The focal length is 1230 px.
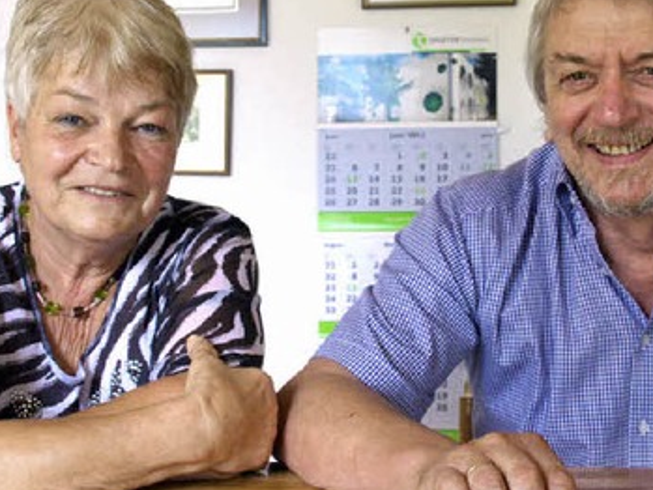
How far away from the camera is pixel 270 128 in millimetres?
2742

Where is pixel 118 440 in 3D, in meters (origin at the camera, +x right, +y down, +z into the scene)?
(-0.21, 0.20, 1.27)

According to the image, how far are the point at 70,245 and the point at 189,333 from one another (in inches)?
8.5

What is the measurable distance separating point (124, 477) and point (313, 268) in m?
1.49

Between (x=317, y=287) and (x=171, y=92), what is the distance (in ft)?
3.92

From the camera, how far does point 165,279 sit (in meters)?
1.65

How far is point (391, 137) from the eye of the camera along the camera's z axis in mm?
2669

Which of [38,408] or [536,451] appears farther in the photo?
[38,408]

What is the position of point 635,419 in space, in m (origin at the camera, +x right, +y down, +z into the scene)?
(0.41, 0.23, 1.62)

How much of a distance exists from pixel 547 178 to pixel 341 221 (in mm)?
1035

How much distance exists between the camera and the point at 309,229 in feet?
8.99

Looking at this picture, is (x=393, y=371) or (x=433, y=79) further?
(x=433, y=79)

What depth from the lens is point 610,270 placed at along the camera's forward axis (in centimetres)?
165

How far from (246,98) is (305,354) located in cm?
58

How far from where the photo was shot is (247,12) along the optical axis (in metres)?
2.72

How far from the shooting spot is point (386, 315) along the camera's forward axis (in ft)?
5.26

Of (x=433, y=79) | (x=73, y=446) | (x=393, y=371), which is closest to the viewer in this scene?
(x=73, y=446)

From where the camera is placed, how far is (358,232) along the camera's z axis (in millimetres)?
2714

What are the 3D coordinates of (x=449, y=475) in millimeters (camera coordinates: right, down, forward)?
(106, 198, 1046)

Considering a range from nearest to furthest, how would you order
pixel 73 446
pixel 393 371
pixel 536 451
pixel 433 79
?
pixel 536 451
pixel 73 446
pixel 393 371
pixel 433 79

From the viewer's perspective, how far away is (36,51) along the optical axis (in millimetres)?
1547

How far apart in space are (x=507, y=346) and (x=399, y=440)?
0.42 metres
